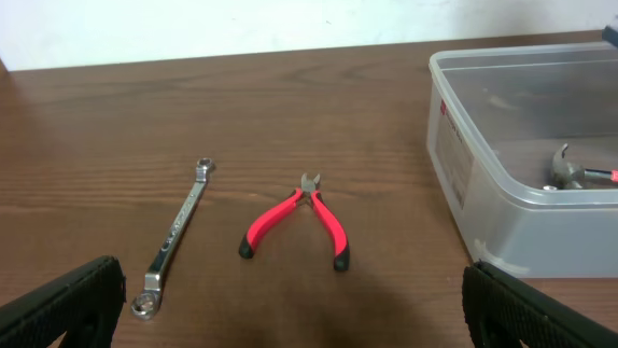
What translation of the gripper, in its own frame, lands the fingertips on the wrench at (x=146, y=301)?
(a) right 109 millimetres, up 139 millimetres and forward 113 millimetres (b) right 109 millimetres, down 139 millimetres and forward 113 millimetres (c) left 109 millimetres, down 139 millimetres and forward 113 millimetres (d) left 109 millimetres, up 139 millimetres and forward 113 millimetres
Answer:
(c)
